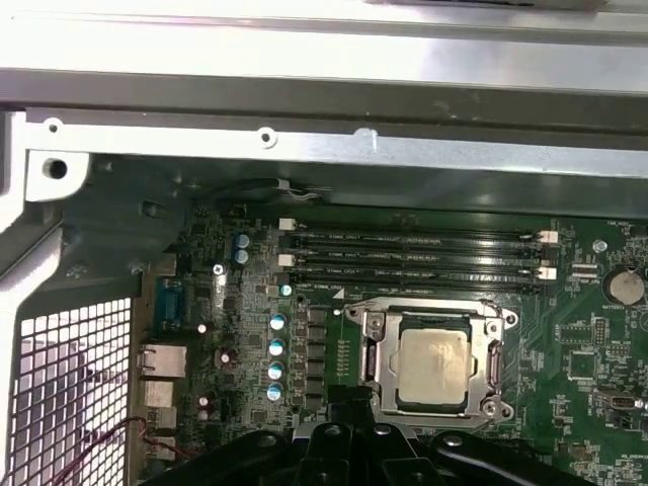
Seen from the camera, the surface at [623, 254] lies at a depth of 23.9 cm.
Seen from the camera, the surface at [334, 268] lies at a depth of 23.9 cm.
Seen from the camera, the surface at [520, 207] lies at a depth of 22.0 cm.
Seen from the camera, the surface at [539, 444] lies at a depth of 23.8 cm.
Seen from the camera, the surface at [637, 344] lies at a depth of 23.9 cm.
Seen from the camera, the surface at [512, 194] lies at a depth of 19.0 cm.
